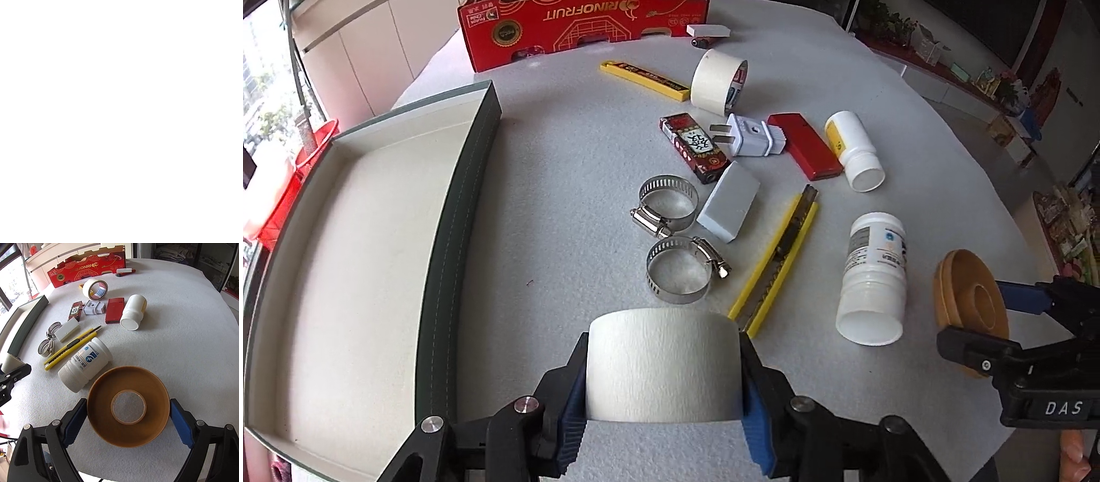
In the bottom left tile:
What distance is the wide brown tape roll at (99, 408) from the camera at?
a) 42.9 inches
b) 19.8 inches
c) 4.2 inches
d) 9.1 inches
c
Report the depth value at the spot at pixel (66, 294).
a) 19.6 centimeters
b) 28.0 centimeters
b
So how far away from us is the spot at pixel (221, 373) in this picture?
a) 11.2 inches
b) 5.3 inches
b
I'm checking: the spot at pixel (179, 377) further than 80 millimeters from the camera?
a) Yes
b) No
a
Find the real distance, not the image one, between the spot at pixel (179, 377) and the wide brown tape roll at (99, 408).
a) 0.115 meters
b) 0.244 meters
a
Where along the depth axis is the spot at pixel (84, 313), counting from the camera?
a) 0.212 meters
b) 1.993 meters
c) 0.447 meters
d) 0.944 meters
a
